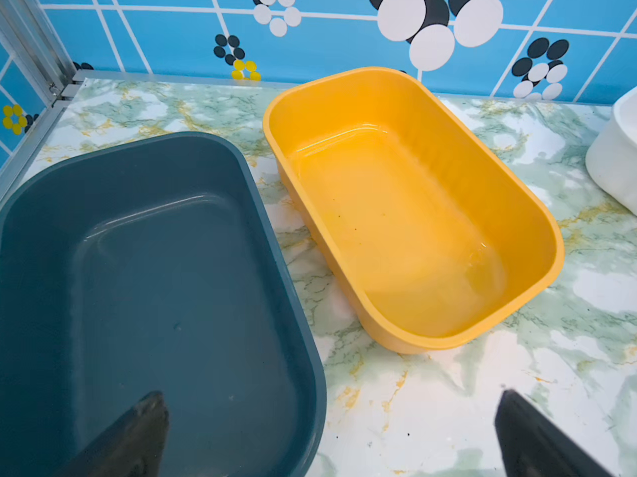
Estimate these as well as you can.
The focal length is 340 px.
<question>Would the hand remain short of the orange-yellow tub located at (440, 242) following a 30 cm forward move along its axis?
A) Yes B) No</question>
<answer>B</answer>
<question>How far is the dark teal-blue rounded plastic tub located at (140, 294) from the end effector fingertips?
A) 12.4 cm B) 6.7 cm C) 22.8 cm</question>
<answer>C</answer>
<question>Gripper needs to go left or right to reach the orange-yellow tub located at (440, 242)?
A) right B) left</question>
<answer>A</answer>
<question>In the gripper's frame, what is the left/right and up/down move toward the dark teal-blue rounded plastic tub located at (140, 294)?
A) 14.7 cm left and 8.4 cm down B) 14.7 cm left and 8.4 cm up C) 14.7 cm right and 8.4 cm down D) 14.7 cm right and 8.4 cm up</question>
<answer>A</answer>
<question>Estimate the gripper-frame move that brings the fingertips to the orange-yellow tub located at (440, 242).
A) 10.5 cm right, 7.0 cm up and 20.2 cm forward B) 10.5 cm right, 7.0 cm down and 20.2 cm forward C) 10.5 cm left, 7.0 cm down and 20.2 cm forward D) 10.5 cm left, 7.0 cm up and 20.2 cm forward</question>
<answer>B</answer>
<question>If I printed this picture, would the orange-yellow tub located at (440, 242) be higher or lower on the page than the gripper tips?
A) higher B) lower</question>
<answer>A</answer>
